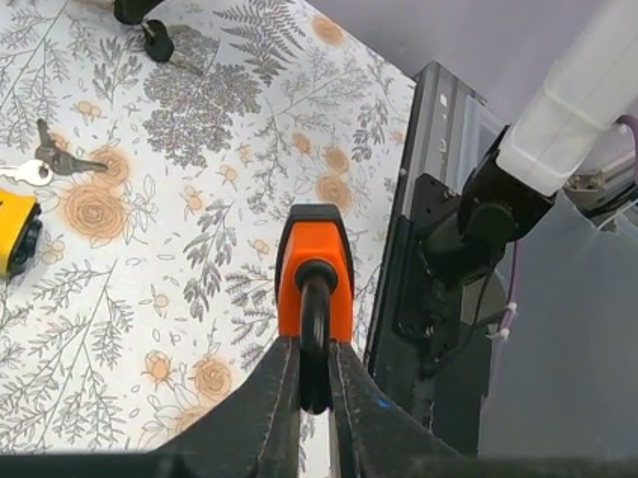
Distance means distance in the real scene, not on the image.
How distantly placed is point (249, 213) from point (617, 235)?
1.921ft

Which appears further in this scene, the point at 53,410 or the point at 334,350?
the point at 53,410

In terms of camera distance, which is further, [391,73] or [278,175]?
[391,73]

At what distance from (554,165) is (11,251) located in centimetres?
37.2

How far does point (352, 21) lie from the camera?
721mm

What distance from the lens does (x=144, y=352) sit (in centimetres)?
38.4

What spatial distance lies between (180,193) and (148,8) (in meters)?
0.146

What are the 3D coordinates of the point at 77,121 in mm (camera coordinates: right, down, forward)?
(-177, -86, 438)

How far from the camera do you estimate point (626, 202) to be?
783mm

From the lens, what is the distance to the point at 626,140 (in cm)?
76.0

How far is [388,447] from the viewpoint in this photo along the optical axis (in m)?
0.079

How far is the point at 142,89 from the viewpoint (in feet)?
1.589

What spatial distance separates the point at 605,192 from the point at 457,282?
1.161 feet

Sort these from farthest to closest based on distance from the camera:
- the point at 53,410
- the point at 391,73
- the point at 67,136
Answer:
1. the point at 391,73
2. the point at 67,136
3. the point at 53,410

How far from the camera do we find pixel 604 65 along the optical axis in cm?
39.2

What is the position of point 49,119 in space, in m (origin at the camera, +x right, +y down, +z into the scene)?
(-0.192, -0.084, 0.426)

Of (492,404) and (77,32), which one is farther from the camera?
(492,404)

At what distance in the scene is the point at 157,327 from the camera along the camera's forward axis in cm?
39.7

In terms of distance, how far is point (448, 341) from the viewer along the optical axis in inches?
21.02

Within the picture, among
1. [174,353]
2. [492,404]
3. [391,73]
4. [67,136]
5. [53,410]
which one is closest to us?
[53,410]

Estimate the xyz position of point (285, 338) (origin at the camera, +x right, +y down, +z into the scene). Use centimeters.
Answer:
(-0.8, 2.4, 14.1)

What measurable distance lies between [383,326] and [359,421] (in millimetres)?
425

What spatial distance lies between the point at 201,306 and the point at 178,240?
53 millimetres
